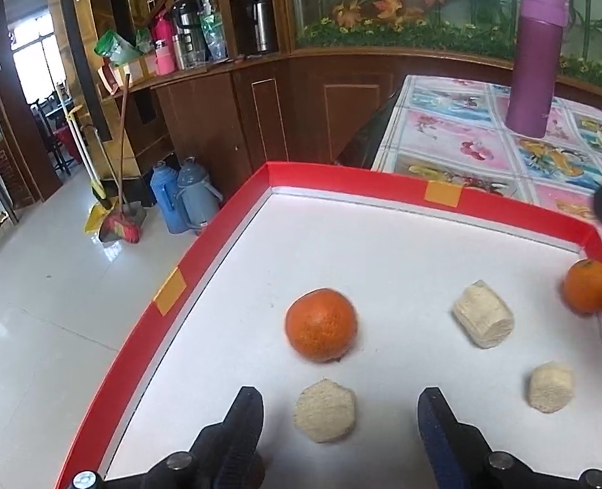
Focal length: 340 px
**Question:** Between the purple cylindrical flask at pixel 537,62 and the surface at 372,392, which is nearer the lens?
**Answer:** the surface at 372,392

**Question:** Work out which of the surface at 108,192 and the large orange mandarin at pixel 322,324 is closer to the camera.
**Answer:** the large orange mandarin at pixel 322,324

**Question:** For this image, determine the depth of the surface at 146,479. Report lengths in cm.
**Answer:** 6.2 centimeters

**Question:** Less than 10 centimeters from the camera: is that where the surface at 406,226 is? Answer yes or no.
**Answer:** no

